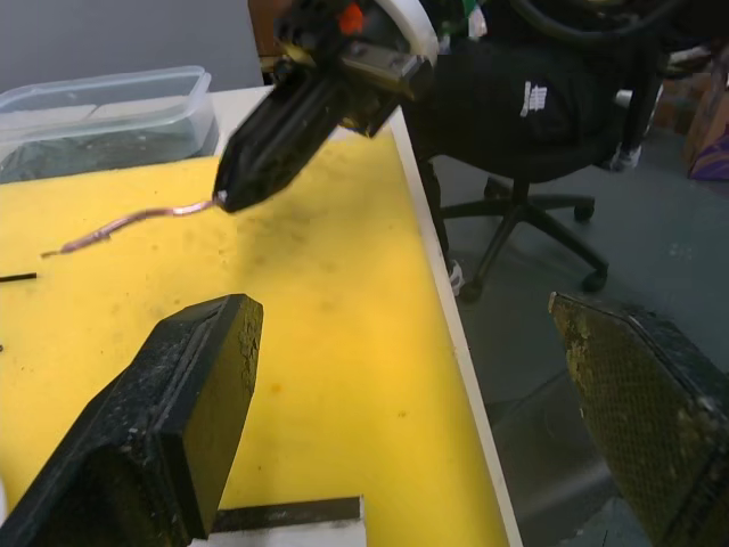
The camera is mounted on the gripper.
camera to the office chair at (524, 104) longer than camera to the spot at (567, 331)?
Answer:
yes
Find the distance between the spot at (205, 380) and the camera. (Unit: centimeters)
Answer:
~6.4 cm
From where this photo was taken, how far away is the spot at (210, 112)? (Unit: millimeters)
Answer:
~460 mm
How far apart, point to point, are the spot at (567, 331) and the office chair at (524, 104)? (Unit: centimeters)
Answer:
~83.9 cm
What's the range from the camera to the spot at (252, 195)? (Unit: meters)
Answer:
~0.206 m
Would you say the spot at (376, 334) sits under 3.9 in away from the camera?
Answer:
no
